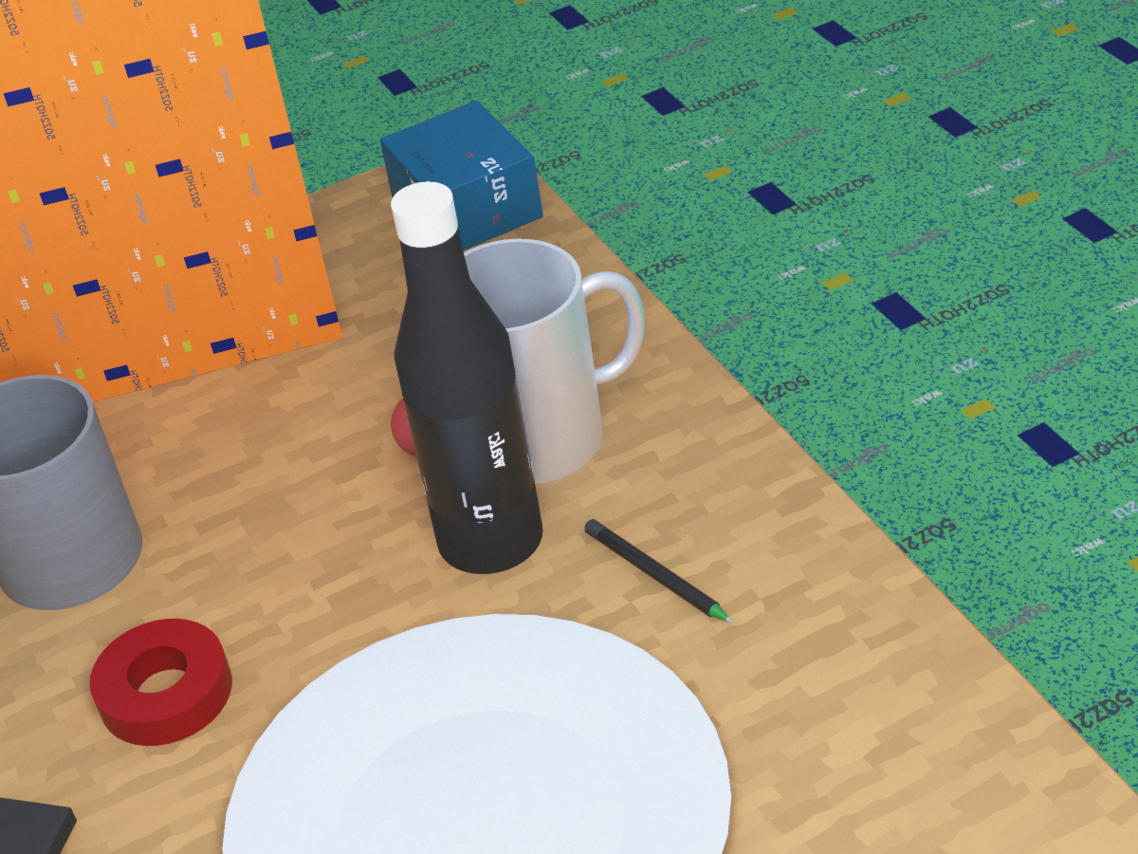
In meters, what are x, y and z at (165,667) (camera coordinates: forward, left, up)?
(1.059, 0.216, -0.129)

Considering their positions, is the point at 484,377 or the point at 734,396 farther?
the point at 734,396

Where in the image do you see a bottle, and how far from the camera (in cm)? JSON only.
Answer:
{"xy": [461, 396], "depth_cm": 99.9}

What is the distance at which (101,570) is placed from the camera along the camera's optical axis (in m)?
1.10

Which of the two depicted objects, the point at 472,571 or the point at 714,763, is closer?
the point at 714,763

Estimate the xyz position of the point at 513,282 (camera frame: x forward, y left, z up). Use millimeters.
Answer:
(1135, 32, 83)

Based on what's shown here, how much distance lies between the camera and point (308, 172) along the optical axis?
2681 mm

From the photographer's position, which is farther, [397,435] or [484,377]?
[397,435]

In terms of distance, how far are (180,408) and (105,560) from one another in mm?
150

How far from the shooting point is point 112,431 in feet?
3.98

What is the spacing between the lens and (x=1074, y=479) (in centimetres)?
208.7

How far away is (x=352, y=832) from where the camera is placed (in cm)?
96.2

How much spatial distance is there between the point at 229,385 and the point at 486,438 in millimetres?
271

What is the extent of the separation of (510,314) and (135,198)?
0.23 meters

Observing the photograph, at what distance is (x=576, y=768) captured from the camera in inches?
38.39

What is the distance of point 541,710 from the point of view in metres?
1.00

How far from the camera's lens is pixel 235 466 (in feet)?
3.85

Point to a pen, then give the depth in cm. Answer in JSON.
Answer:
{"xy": [655, 570], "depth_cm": 106.1}

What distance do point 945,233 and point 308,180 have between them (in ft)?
2.80
